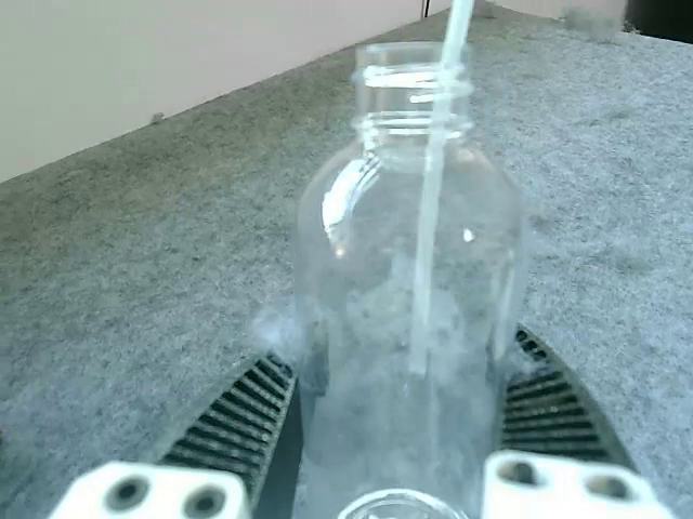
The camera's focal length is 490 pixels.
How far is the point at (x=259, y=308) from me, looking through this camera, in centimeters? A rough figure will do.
The point at (x=259, y=308) is at a depth of 28 cm.
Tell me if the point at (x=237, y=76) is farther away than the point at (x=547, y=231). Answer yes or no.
Yes.
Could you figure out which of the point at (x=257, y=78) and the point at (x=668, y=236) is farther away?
Between the point at (x=257, y=78) and the point at (x=668, y=236), the one lying at greater depth is the point at (x=257, y=78).
